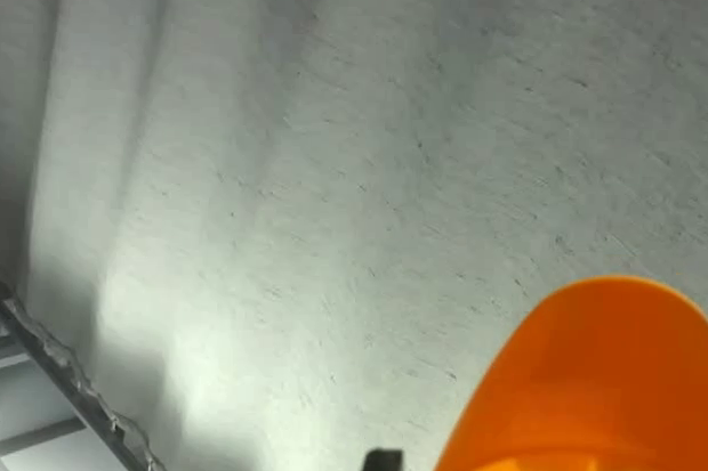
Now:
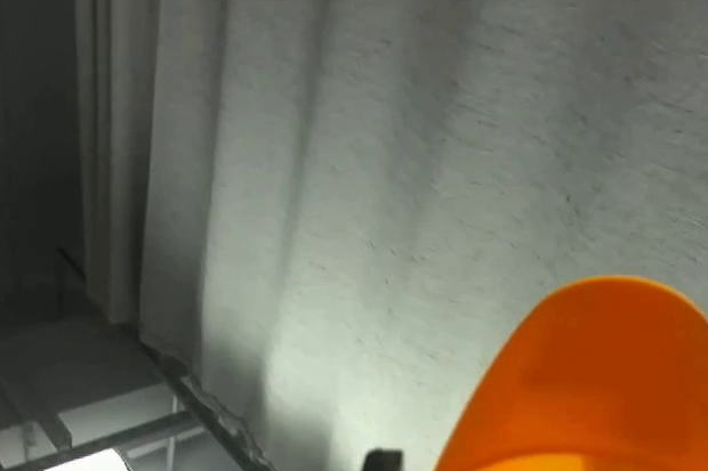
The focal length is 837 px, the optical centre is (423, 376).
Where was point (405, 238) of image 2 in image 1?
[255, 171]
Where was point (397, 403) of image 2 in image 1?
[238, 339]
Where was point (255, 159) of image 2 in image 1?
[96, 69]
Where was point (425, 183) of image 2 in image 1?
[278, 115]
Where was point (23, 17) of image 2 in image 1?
out of view
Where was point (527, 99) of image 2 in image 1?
[385, 39]
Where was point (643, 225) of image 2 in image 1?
[490, 178]
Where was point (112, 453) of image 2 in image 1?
out of view
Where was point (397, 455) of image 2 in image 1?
on the gripper
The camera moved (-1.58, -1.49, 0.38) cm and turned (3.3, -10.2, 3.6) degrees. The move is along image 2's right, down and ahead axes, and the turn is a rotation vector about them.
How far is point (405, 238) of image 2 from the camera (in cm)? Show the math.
Match in image 1: (255, 171)
Lens distortion: small
With the camera's turn undone = (255, 171) rotated by (-3.3, 10.2, -3.6) degrees = (397, 231)
Parallax in x = 397 − 405 = -8 px, too small to triangulate
Depth ≈ 157.8 cm
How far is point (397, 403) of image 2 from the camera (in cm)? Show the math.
Match in image 1: (238, 339)
Lens distortion: small
With the camera's turn undone = (238, 339) rotated by (-3.3, 10.2, -3.6) degrees = (390, 394)
Parallax in y = 394 − 403 = -9 px, too small to triangulate
Depth ≈ 174.0 cm
